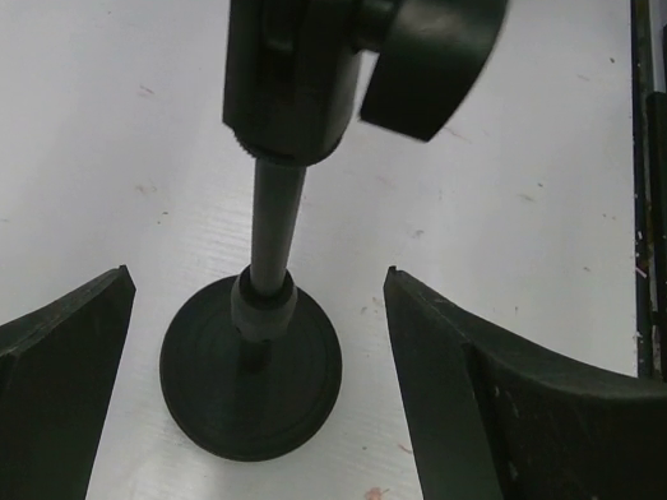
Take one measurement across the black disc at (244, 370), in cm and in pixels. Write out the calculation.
Real size ≈ 10.9 cm
Edge pixels: (160, 355), (338, 388)
Size in the image = √((338 - 160)² + (388 - 355)²) = 181 px
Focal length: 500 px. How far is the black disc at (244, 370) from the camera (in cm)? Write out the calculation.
Distance from the camera = focal length · real size / size in the image = 500 · 10.9 / 181 = 30.1 cm
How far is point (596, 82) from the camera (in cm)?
43.1
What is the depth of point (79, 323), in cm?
11.2
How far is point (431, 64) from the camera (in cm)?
6.5
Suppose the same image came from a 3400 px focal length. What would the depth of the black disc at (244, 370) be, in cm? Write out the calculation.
Distance from the camera = focal length · real size / size in the image = 3400 · 10.9 / 181 = 204.8 cm
